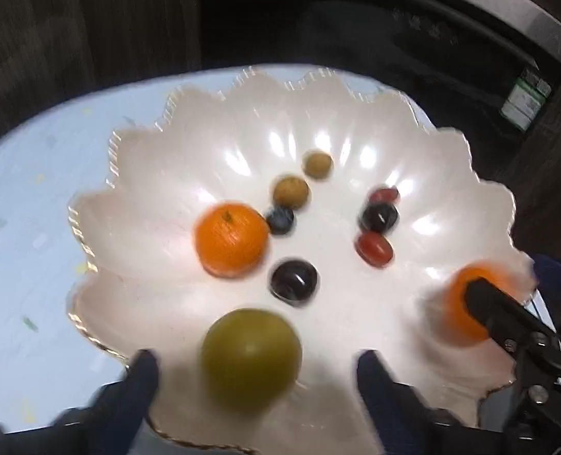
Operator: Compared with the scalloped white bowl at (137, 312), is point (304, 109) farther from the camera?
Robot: Yes
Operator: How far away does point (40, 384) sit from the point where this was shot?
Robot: 141 mm
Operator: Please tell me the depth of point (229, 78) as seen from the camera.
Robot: 362 mm
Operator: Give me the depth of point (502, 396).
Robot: 169 mm
